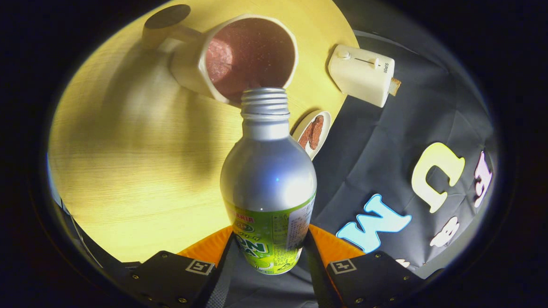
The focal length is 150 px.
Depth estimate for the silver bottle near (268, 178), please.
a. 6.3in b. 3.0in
b
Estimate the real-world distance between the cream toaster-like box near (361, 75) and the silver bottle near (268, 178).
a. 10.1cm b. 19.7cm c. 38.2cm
c
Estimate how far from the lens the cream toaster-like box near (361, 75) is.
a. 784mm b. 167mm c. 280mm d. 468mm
c
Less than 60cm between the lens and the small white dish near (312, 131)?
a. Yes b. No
a
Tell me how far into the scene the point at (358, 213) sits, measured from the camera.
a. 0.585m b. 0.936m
a
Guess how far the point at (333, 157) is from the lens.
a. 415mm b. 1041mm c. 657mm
c
